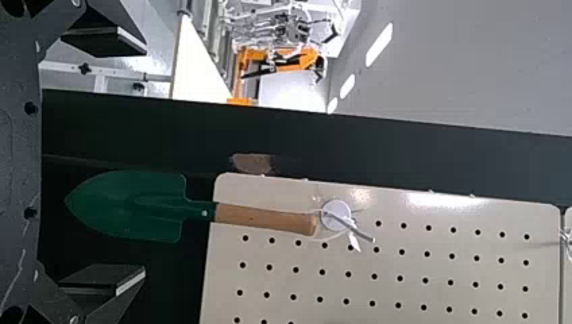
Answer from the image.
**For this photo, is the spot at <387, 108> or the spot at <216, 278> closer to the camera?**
The spot at <216, 278>

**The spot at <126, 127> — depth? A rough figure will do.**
15 inches

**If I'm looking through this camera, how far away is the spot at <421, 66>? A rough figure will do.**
114 inches

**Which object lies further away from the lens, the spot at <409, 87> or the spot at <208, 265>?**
The spot at <409, 87>

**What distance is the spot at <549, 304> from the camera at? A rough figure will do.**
13 inches

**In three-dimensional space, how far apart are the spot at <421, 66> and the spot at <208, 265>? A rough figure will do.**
123 inches

